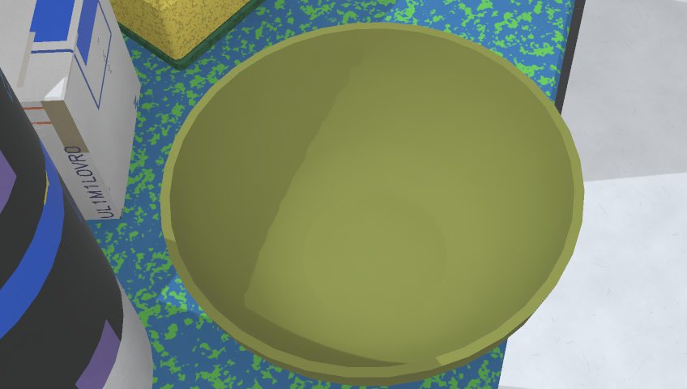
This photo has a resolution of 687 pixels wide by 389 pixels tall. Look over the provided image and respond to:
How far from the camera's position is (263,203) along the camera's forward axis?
34.0 centimetres

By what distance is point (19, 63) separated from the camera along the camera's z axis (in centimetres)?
30.2

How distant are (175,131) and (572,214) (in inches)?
6.54

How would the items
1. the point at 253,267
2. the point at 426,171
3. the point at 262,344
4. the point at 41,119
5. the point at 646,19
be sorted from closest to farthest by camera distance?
the point at 262,344 < the point at 41,119 < the point at 253,267 < the point at 426,171 < the point at 646,19

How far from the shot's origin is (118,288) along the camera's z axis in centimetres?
29.0

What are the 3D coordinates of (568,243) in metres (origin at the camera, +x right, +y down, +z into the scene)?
(0.066, 0.014, 0.278)

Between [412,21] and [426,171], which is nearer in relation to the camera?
[426,171]

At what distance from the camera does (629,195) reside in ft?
3.570

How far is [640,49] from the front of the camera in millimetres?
1204

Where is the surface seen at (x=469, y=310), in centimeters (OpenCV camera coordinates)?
(4.2, 3.9, 31.4)

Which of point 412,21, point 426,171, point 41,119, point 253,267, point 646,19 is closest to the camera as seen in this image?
point 41,119

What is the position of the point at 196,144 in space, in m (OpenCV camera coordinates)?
(-0.049, -0.017, 0.314)

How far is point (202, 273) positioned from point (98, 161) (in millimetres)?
61

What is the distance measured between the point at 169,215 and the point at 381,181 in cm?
9.0

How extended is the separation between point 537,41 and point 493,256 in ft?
0.361

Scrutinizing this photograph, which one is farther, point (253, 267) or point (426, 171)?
point (426, 171)

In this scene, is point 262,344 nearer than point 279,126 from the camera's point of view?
Yes

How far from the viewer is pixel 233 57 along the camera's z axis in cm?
39.4

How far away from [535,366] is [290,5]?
2.194ft

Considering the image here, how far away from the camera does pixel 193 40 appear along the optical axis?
385mm

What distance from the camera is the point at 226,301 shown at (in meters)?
0.301

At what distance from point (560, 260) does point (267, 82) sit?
121mm

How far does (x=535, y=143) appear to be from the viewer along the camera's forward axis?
315 millimetres
